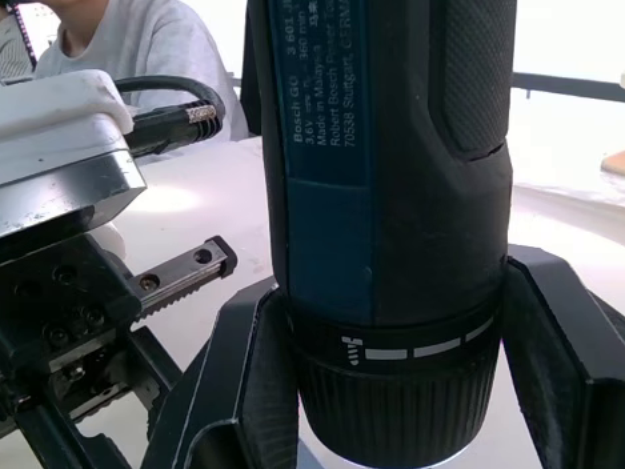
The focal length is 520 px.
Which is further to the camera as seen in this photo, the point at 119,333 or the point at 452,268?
the point at 119,333

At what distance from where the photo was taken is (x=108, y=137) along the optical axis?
11.0 cm

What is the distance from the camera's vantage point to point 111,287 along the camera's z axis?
0.135m

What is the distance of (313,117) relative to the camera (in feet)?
0.220

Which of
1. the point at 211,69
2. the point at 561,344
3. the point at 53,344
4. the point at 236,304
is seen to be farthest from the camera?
the point at 211,69

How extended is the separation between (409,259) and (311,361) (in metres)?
0.026

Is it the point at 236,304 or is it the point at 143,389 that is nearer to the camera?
the point at 236,304

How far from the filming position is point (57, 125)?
105 mm

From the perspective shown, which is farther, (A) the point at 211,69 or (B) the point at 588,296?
(A) the point at 211,69

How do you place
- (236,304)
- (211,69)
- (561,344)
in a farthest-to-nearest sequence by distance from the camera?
(211,69) → (236,304) → (561,344)

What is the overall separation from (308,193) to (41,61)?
1066mm

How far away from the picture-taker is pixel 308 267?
0.076 meters

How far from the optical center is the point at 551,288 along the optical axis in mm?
72

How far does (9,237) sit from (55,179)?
0.048 feet

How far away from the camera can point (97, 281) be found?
0.134m

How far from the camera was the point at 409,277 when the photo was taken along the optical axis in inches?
2.82

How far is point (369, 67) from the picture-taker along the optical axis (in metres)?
0.062

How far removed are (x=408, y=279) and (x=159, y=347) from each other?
0.098m

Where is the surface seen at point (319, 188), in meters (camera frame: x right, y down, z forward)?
(0.001, -0.006, 0.070)

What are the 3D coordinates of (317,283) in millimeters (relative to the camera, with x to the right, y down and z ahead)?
(1, 7, 76)

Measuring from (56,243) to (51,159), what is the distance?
3.4cm

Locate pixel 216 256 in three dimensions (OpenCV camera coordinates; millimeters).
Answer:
(-30, 7, 165)
